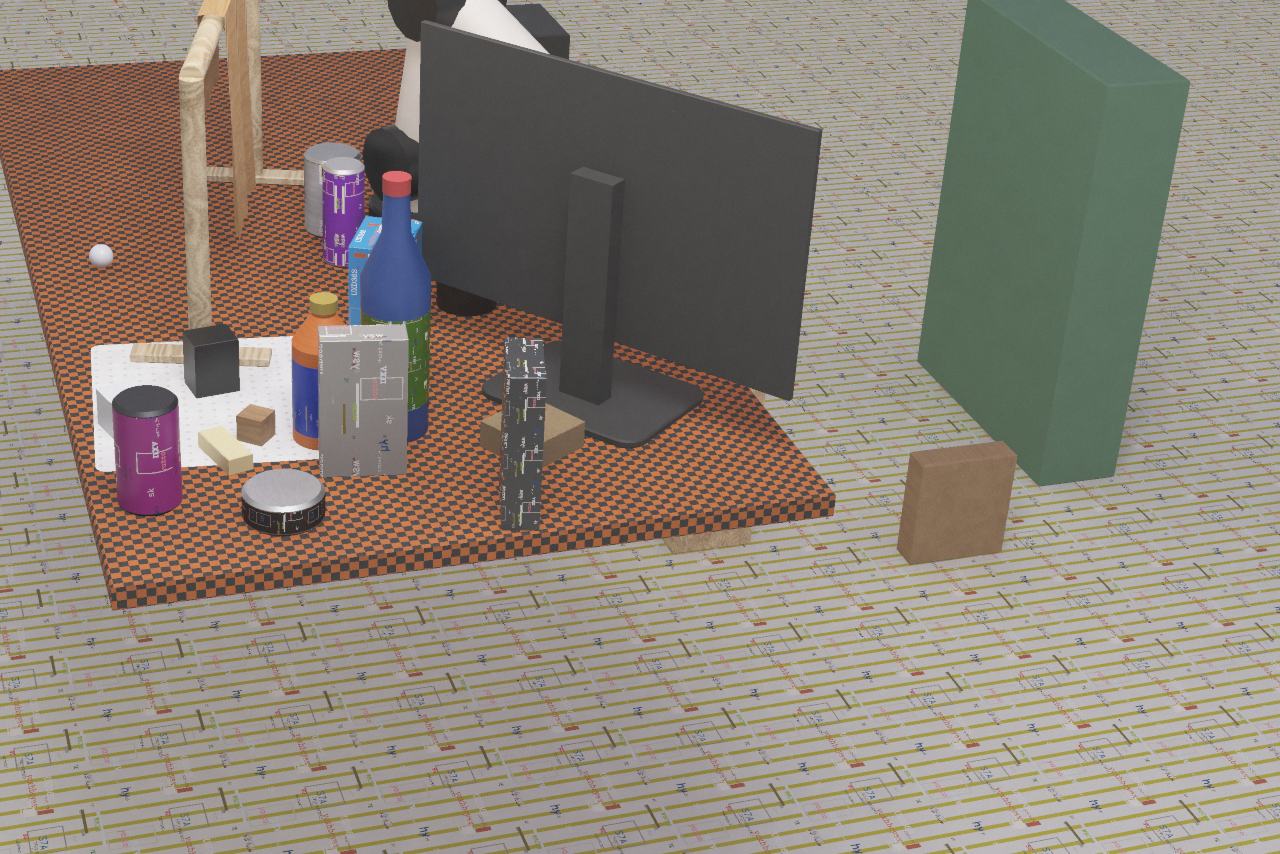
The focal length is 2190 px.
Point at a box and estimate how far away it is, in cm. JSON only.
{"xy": [362, 400], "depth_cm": 229.9}
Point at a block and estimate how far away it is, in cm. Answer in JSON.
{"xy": [225, 450], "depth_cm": 233.2}
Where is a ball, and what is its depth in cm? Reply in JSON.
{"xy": [101, 256], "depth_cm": 273.6}
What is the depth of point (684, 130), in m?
2.322
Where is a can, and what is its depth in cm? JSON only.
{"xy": [283, 502], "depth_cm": 221.9}
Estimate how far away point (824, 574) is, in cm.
378.7
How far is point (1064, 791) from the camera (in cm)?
329.4
